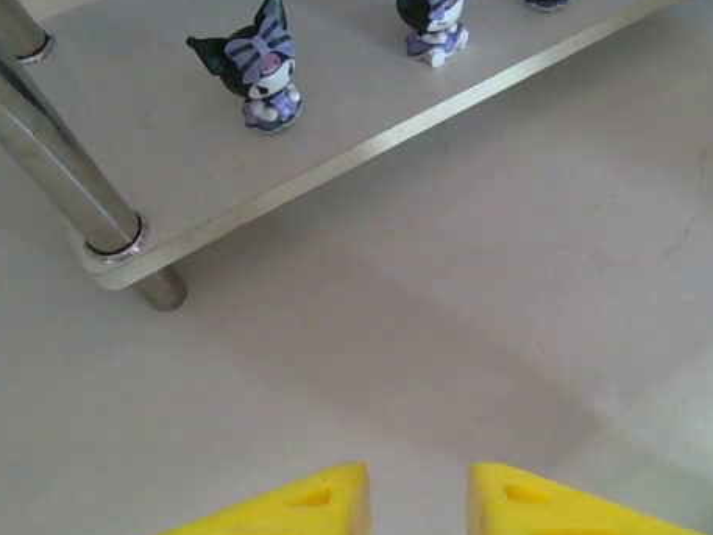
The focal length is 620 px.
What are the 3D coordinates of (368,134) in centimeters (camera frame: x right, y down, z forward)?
(0.7, -6.9, 32.2)

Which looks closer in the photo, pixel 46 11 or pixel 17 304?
pixel 17 304

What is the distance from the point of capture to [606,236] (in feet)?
1.148

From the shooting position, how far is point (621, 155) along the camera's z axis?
37.7 cm

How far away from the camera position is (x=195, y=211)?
12.18 inches

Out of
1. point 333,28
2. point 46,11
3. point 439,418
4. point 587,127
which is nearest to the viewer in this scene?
point 439,418

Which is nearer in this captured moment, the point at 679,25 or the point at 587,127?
the point at 587,127

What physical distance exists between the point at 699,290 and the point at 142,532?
12.40 inches

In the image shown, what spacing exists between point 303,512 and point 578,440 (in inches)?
10.05

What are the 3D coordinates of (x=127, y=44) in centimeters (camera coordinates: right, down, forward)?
(-13.6, -13.3, 37.6)

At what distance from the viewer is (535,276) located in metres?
0.342

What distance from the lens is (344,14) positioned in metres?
0.370

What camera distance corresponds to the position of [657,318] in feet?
1.055

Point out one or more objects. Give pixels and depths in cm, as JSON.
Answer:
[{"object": "figurines", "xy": [262, 60], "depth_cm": 29.0}]

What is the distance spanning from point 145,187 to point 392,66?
0.486 ft

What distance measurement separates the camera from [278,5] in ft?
0.964

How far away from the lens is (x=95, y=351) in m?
0.350

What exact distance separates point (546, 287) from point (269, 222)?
0.558ft
